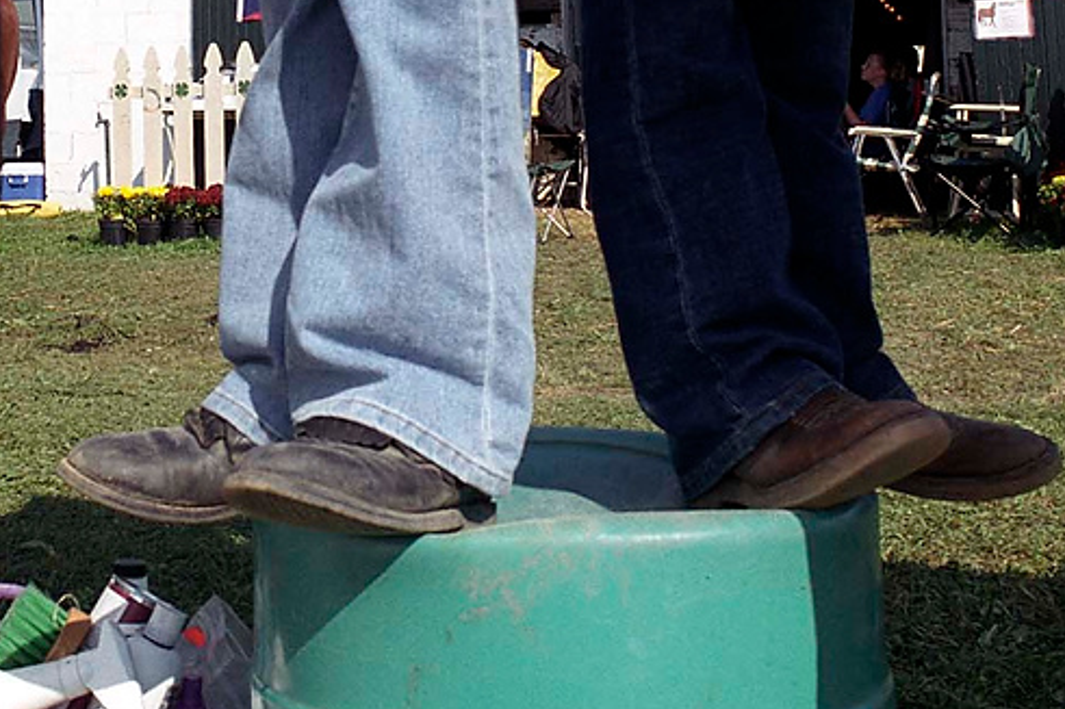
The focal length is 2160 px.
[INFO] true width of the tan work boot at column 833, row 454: 0.3 ft
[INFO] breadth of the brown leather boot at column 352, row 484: 0.3 ft
